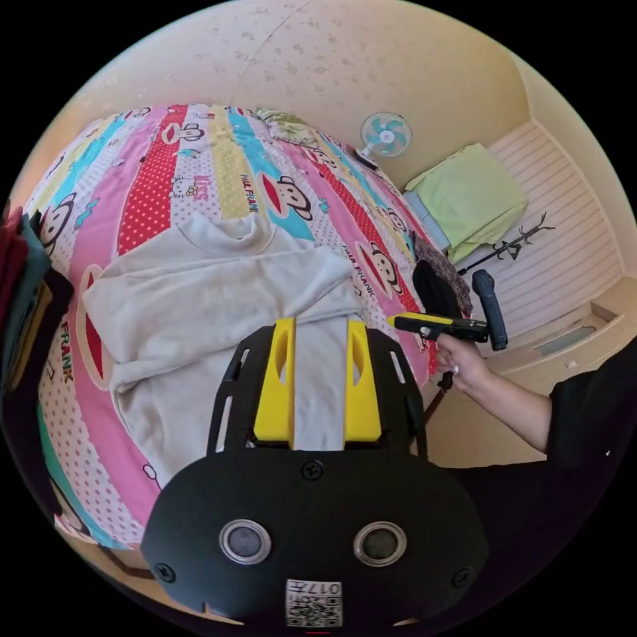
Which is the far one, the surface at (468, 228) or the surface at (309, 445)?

surface at (468, 228)

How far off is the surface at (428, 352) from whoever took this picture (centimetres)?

56

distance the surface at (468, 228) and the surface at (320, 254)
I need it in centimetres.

224

